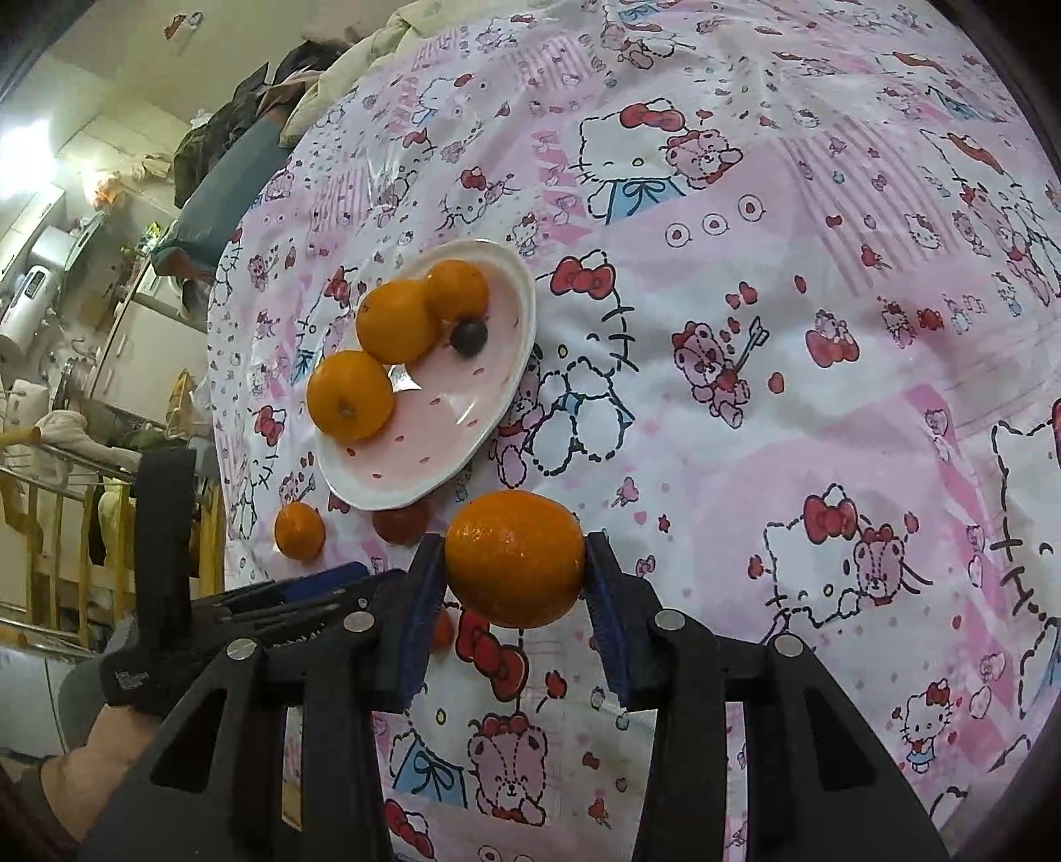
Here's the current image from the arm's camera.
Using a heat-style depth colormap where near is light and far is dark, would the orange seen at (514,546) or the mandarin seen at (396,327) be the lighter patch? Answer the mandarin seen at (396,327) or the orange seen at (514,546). the orange
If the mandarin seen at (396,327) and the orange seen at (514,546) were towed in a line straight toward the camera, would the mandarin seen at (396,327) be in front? no
